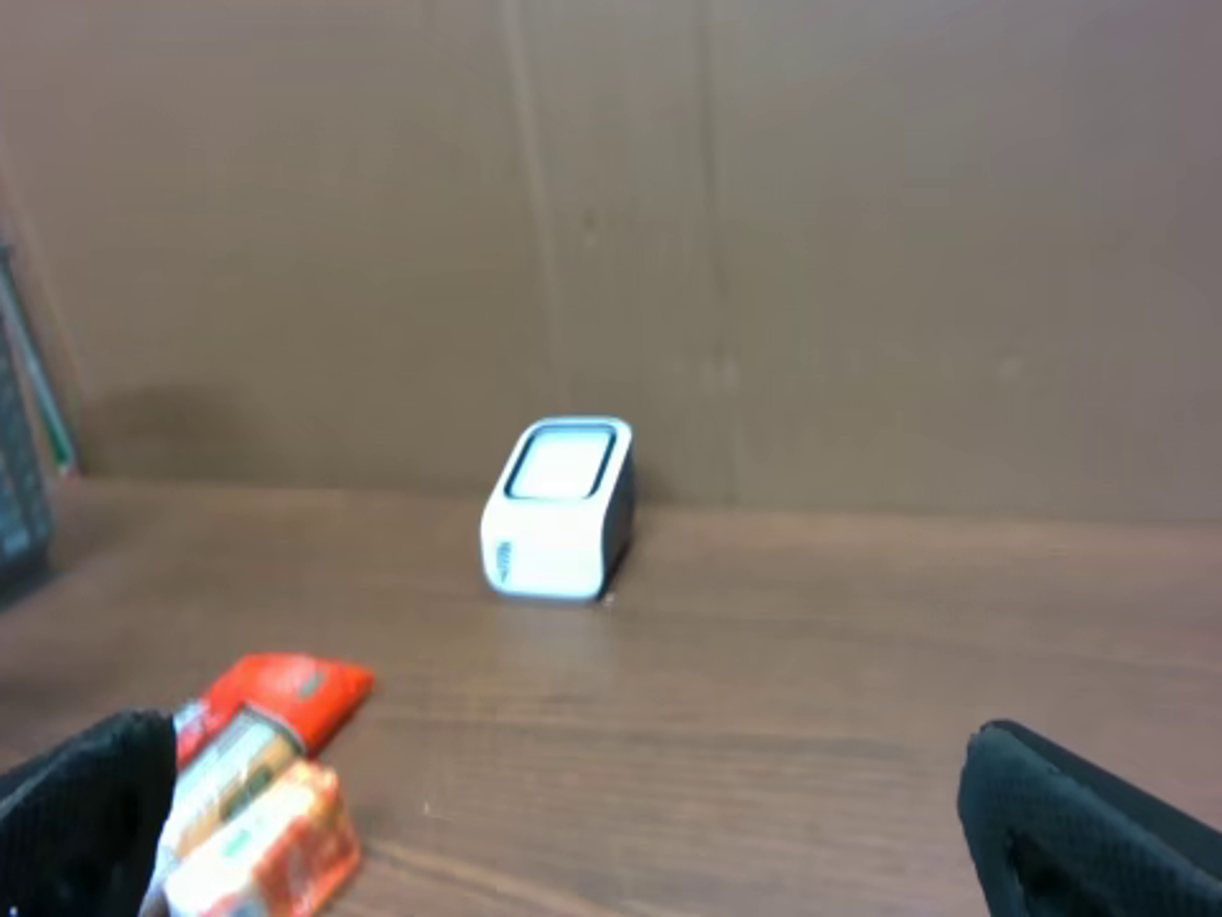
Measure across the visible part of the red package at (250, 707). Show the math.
Physical size ≈ 9.7 cm
Endpoints: (180, 713), (363, 699)
Apparent size = √((363 - 180)² + (713 - 699)²) = 184 px
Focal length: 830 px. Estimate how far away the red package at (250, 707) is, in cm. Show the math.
Distance = focal length · physical size / apparent size = 830 · 9.7 / 184 = 43.8 cm
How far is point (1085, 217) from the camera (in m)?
0.506
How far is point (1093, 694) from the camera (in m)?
0.414
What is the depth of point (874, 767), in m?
0.388
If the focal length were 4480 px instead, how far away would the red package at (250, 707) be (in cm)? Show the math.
Distance = focal length · physical size / apparent size = 4480 · 9.7 / 184 = 236.2 cm
